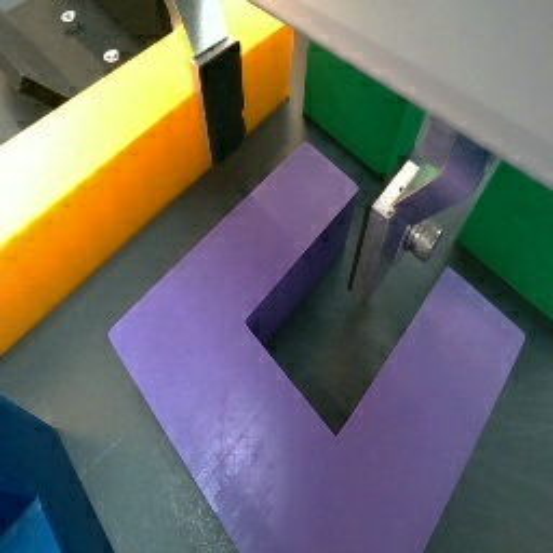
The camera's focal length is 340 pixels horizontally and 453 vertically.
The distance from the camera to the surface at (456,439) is 0.10 metres.
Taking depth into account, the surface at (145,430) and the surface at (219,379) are 0.04 metres apart.
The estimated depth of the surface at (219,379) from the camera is 0.11 metres.
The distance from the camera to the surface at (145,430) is 0.13 metres.
